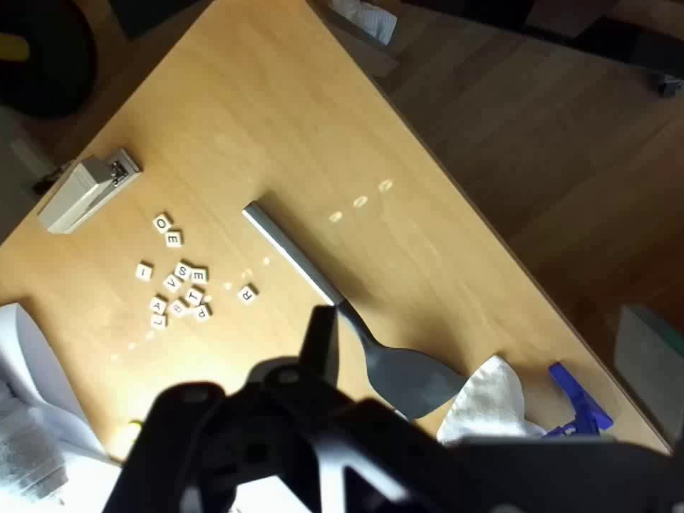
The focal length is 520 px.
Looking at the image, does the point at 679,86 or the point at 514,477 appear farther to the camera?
the point at 679,86

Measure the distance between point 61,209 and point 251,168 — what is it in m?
0.232

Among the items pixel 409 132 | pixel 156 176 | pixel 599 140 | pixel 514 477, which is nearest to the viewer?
pixel 514 477

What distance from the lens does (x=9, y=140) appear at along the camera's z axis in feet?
5.020

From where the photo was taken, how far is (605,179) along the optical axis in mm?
1198

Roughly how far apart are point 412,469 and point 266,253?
0.578 meters

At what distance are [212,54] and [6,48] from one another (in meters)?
1.149

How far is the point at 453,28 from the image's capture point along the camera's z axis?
47.17 inches

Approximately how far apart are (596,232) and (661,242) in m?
0.152

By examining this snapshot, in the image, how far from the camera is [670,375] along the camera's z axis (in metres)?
0.126

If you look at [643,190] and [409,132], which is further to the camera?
[643,190]

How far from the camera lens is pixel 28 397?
2.540ft

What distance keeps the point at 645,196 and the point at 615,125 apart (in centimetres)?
18.4

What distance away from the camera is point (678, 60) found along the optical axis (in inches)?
39.08

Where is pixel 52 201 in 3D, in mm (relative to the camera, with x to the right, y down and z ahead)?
(-340, -65, 647)

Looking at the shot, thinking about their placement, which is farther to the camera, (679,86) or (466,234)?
(679,86)

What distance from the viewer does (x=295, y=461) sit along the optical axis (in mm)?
118

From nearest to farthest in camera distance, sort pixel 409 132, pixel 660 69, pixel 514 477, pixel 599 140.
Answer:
pixel 514 477
pixel 409 132
pixel 660 69
pixel 599 140

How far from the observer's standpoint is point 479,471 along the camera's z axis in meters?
0.079

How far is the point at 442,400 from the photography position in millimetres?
637

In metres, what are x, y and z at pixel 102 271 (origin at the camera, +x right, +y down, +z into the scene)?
(-0.314, 0.019, 0.716)

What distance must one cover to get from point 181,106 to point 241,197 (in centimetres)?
12.4

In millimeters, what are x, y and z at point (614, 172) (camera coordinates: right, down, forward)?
(643, -198, 1190)
